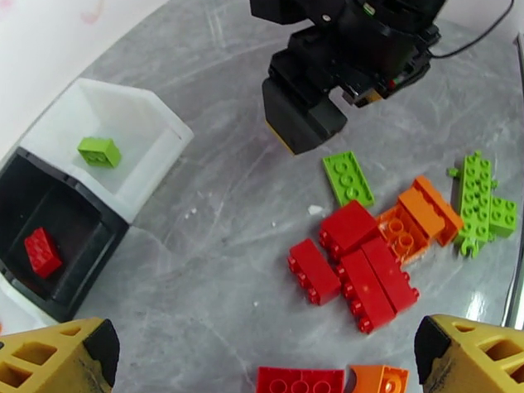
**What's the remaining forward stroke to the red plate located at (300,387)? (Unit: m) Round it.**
0.06

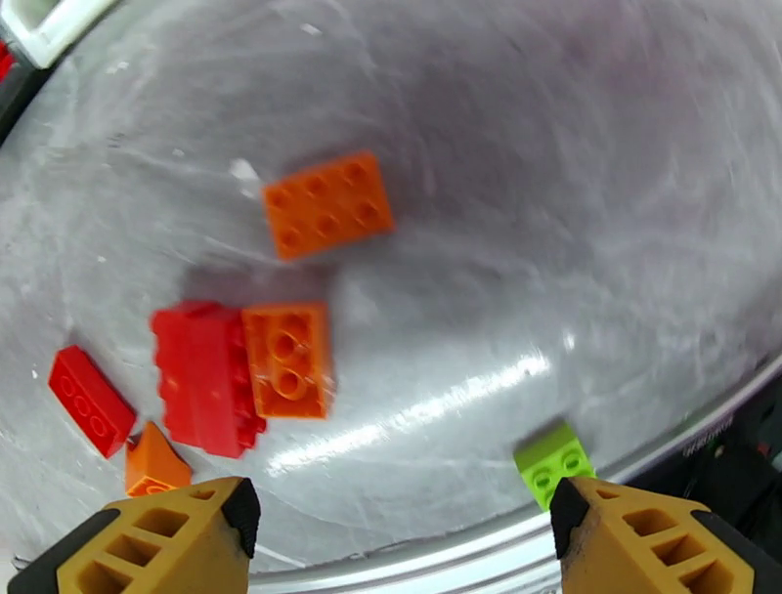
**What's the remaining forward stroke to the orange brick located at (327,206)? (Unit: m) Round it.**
0.10

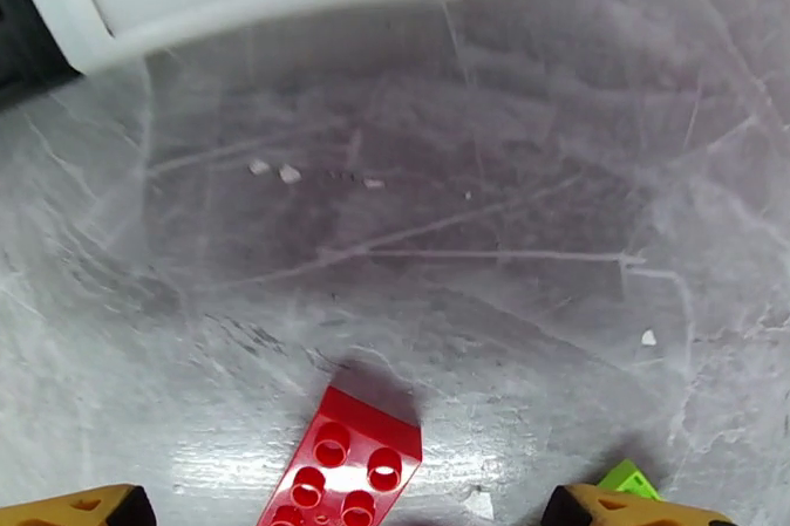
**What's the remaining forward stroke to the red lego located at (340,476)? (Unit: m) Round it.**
0.03

